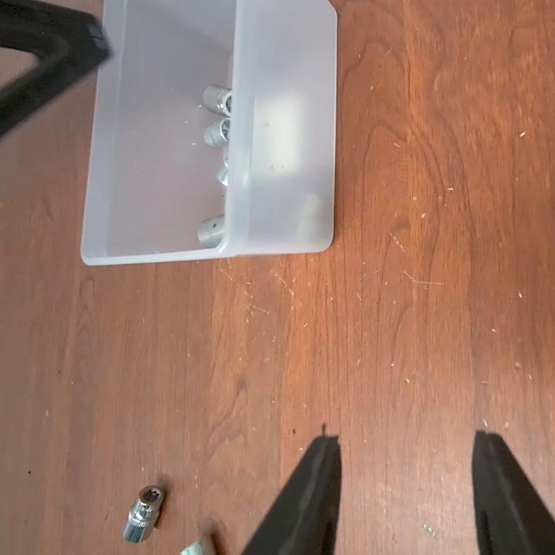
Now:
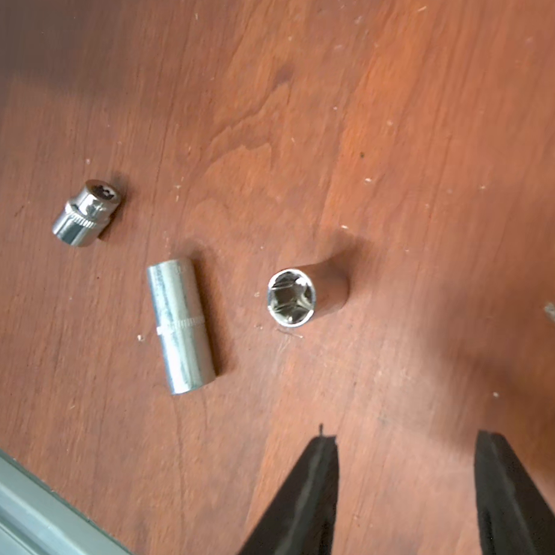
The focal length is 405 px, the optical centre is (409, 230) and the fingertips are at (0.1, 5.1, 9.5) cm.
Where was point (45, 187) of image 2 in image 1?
[120, 493]
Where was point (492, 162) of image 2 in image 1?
[366, 421]
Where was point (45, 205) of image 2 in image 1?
[121, 508]
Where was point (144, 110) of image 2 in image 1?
[169, 424]
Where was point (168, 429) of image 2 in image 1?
out of view
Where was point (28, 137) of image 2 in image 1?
[107, 458]
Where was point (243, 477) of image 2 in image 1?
out of view
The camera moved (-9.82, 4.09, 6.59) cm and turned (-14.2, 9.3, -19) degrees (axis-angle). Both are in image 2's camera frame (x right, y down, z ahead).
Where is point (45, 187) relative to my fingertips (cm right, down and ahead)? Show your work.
Match in image 1: (120, 493)
Lens distortion: small, but non-square pixels can throw off triangulation
Depth ≈ 20.1 cm
Right of the camera = (x - centre x) × depth / focal length = (45 - 409) × 20.1 / 405 = -18.1 cm
Down from the camera = (y - centre y) × depth / focal length = (187 - 230) × 20.1 / 405 = -2.1 cm
Offset = (right, down, depth) - fingertips = (-18.1, -2.1, 20.1) - (0.1, 5.1, 9.5) = (-18.2, -7.2, 10.6) cm
Would closing now pinch that exact spot? no
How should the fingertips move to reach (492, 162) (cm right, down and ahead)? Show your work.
Match in image 1: (366, 421)
Lens distortion: small
Without the rotation = (366, 421) rotated by (14.2, -9.3, 19) degrees = (262, 282)
Shift in x = 262 - 492 = -230 px
Pixels from centre = 262 - 409 = -147 px
Depth = (focal length × move right - pixels from centre × move ahead) / shift = (405 × (-9.82) - (-147) × 6.59) / (-230) = (-3977.1 - (-968.73)) / (-230) = -3008.37 / (-230) = 13.1 cm
Right of the camera = (x - centre x) × depth / focal length = (492 - 409) × 13.1 / 405 = 2.7 cm
Down from the camera = (y - centre y) × depth / focal length = (162 - 230) × 13.1 / 405 = -2.2 cm
Offset = (right, down, depth) - fingertips = (2.7, -2.2, 13.1) - (0.1, 5.1, 9.5) = (2.6, -7.3, 3.6) cm
Would closing now pinch that exact spot? no
